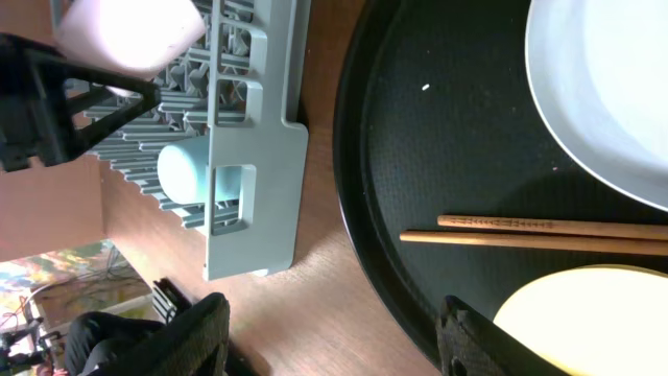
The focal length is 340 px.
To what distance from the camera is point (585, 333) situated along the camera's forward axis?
19.8 cm

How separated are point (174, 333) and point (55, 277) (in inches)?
105.72

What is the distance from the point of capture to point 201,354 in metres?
0.078

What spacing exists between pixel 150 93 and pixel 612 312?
0.326m

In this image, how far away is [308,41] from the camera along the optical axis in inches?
12.55

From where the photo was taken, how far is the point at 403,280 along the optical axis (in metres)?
0.283

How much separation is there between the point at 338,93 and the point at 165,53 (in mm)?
137

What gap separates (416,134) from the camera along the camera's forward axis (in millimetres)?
257

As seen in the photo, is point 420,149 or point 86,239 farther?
point 86,239

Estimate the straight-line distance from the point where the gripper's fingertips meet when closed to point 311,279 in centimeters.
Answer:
27.6

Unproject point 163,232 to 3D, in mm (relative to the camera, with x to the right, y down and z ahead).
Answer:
(-300, 81, 603)

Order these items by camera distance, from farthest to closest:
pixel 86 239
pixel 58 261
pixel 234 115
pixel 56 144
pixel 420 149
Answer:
1. pixel 58 261
2. pixel 86 239
3. pixel 234 115
4. pixel 420 149
5. pixel 56 144

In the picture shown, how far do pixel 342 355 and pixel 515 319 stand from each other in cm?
20.8

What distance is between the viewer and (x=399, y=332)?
0.969ft

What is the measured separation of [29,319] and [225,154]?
8.108 feet

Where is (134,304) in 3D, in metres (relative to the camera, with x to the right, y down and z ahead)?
(-1.307, 0.778, 2.231)

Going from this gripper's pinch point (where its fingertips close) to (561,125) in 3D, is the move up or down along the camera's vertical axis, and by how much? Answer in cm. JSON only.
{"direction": "up", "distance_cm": 6.8}

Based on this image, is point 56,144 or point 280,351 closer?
point 56,144

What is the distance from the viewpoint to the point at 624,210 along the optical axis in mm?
182

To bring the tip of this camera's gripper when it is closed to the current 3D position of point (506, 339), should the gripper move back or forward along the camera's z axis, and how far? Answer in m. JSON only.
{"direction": "back", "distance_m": 0.028}

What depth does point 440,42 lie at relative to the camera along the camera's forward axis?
0.772 ft

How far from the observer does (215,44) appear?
245 millimetres

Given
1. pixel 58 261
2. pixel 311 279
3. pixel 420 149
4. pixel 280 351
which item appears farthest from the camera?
pixel 58 261

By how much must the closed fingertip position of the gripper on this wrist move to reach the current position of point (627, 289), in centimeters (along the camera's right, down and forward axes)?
(15.0, 1.7, 7.5)

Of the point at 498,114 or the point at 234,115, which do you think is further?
the point at 234,115

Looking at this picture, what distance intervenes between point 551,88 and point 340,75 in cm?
15.0

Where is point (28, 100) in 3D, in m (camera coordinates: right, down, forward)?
(-0.181, -0.052, 0.201)
